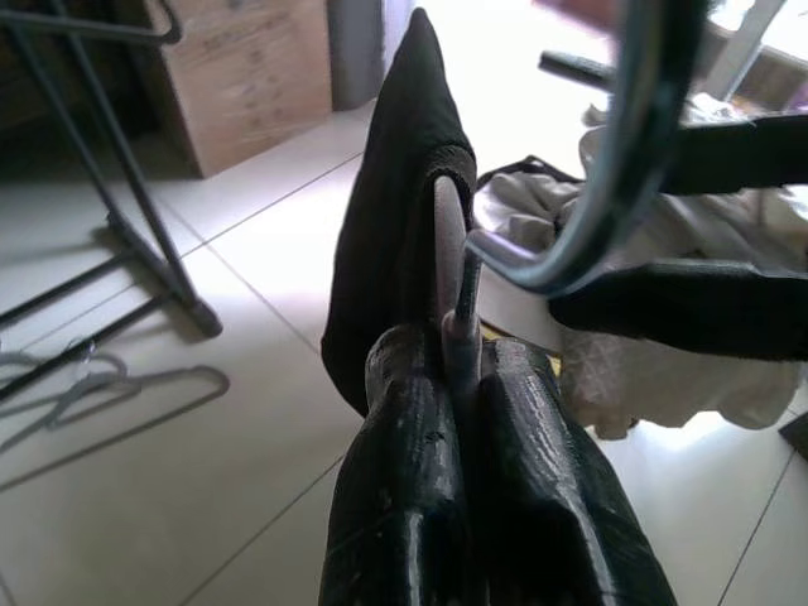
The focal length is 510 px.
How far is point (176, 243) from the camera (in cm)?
102.2
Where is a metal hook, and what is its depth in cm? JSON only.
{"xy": [663, 28], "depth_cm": 4.1}
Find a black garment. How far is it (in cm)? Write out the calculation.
Position in the image: (683, 299)
Edge pixels: (677, 346), (685, 260)
Apparent size = sqrt((685 - 677)^2 + (346 - 260)^2) = 86 px
Real size ≈ 2.2 cm
Distance = focal length * real size / apparent size = 510 * 2.2 / 86 = 13.0 cm
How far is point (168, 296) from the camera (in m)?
0.94
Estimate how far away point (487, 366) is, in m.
0.08
